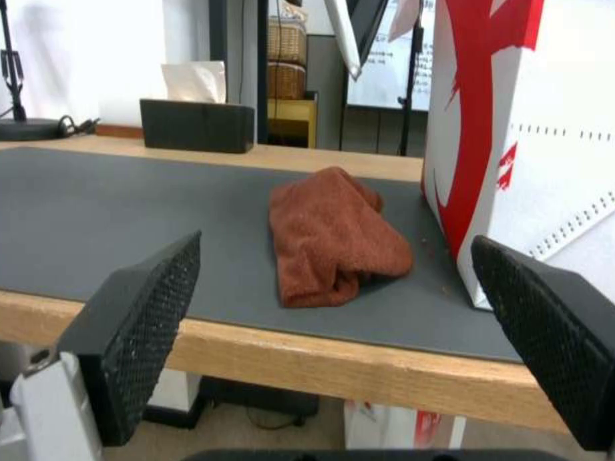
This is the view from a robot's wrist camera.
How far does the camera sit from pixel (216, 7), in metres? 0.943 metres
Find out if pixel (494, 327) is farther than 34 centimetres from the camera no
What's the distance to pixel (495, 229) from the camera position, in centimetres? 22.0 centimetres
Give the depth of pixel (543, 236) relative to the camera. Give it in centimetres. 21.4 centimetres
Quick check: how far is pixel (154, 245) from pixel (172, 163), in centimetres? 32.7 centimetres
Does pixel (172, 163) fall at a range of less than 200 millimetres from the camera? no
